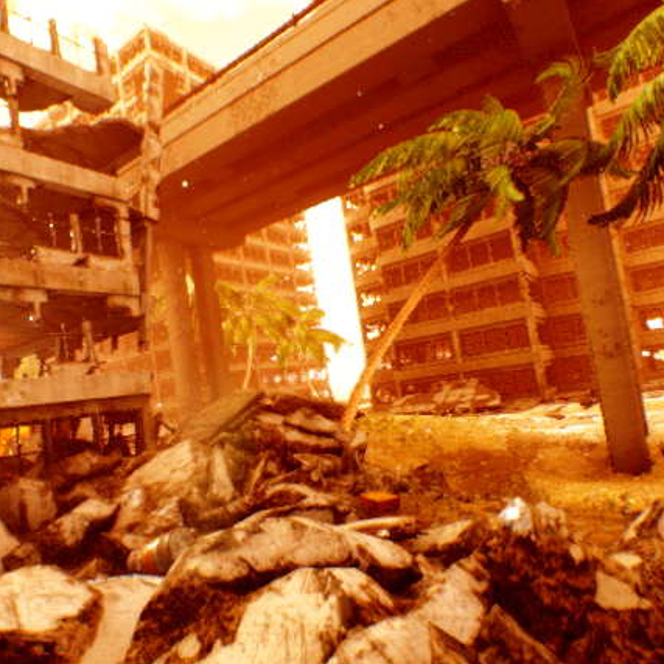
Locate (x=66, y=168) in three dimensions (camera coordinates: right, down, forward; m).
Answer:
(-7.53, -4.58, 13.57)

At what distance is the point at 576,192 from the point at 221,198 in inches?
797

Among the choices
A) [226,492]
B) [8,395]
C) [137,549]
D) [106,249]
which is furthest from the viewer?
[106,249]

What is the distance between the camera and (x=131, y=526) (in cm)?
793

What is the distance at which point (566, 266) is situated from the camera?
124 ft

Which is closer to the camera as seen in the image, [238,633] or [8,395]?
[238,633]

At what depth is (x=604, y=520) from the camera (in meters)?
6.93

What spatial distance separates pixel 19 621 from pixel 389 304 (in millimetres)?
36866

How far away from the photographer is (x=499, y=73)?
24558 mm

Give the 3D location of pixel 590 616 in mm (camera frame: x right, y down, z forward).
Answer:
(1478, 1658, 2971)

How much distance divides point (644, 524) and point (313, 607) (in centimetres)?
409

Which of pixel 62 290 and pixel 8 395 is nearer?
pixel 8 395

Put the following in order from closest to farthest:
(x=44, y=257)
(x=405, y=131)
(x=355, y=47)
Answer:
(x=44, y=257)
(x=355, y=47)
(x=405, y=131)

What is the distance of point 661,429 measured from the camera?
22283mm

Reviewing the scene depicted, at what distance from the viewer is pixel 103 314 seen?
16256 millimetres

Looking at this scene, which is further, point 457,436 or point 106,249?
point 457,436

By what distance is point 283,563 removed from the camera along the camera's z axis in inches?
132

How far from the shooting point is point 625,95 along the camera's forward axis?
40899mm

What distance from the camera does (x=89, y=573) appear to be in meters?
7.05

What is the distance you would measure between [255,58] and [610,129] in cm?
3446

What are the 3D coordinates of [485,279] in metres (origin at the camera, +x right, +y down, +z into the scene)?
(10.31, -3.50, 35.59)

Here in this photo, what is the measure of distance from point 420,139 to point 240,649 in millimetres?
13681

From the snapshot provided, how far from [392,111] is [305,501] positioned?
23186mm
